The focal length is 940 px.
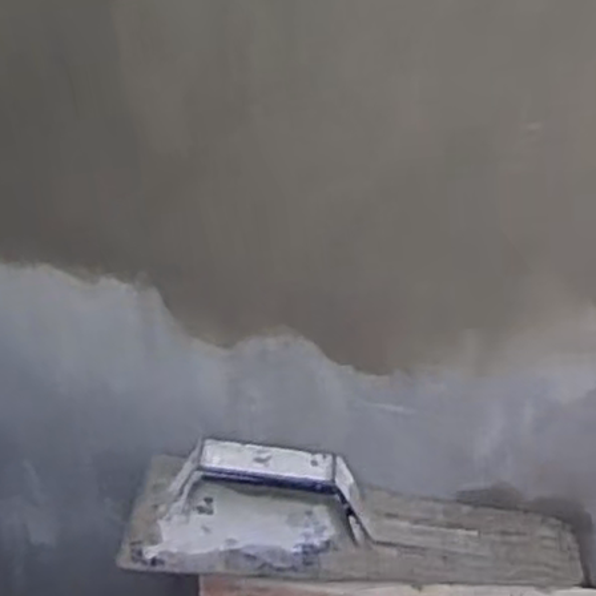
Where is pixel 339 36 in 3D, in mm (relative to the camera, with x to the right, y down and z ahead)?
(18, -110, 406)

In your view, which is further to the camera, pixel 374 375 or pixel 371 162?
pixel 374 375

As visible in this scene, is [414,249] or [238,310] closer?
[414,249]

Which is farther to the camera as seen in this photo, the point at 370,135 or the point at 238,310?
the point at 238,310

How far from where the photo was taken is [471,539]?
24.63 inches

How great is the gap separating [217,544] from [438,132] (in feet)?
1.015

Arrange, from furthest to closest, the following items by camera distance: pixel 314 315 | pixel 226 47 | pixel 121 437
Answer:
pixel 121 437 > pixel 314 315 > pixel 226 47

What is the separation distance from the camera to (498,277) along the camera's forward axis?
1.588 ft

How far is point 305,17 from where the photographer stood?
0.402m

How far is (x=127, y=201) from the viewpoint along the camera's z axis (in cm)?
50.4

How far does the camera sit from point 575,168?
42.7cm

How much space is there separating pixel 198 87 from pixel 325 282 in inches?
5.04

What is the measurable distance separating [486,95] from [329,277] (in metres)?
0.140

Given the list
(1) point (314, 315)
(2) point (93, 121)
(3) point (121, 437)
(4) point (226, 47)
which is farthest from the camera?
(3) point (121, 437)

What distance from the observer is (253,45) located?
41.8 cm

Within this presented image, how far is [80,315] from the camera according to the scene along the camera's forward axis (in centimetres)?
58.6

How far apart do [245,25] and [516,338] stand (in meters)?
0.225

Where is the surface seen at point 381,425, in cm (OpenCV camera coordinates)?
(5.4, 8.2, 60.4)

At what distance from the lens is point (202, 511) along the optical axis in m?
0.622

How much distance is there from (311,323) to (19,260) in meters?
0.171

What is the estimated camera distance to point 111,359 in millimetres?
612

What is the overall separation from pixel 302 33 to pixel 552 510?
1.282 feet

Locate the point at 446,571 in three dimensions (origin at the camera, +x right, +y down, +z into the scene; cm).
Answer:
(9.7, 17.9, 59.9)
